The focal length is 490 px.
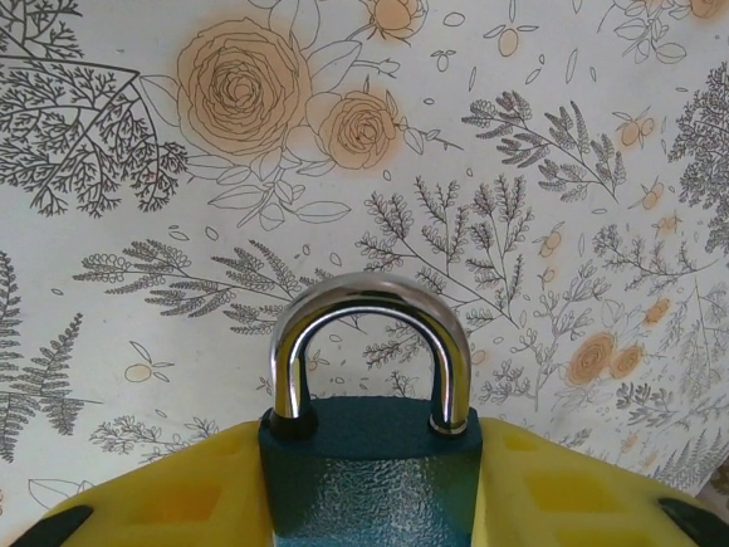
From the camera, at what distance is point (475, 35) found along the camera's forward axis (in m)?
0.170

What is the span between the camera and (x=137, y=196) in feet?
0.481

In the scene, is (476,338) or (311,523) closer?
(311,523)

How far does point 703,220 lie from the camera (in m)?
0.287

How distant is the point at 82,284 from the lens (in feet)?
0.496

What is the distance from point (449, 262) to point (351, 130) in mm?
77

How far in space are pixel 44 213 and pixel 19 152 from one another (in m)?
0.017

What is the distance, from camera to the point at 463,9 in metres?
0.164

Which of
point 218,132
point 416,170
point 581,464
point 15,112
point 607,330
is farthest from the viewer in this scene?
point 607,330

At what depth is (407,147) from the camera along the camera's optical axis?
179 millimetres

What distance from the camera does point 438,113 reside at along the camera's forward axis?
178mm

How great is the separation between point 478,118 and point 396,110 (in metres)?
0.036

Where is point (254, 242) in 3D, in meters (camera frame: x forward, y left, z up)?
(0.170, 0.038, 0.011)

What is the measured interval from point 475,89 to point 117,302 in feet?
0.478

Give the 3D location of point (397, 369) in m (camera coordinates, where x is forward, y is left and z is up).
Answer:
(0.231, -0.016, -0.045)

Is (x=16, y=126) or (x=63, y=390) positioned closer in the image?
(x=16, y=126)

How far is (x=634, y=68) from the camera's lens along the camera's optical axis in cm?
21.0

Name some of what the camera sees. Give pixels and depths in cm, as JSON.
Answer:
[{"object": "shackle", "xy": [371, 299], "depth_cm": 7.4}, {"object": "padlock", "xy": [371, 482], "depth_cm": 7.8}]
